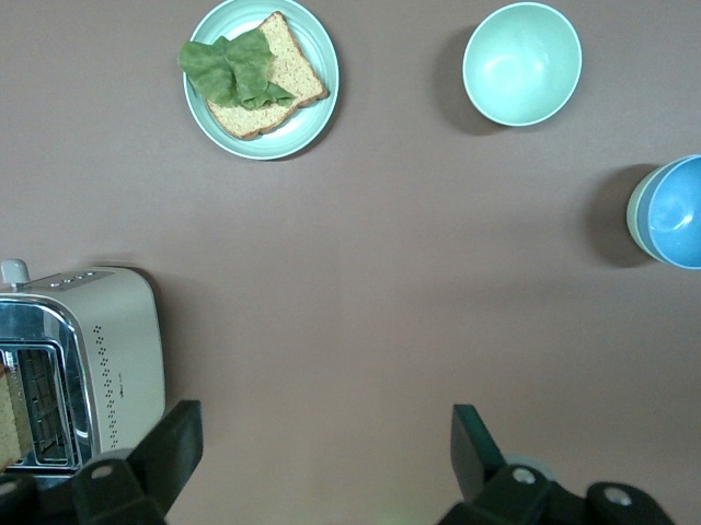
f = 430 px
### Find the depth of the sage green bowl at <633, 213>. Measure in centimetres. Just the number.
52.4

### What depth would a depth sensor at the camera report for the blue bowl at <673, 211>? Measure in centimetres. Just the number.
54.5

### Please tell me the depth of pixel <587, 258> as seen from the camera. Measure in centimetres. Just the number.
57.5

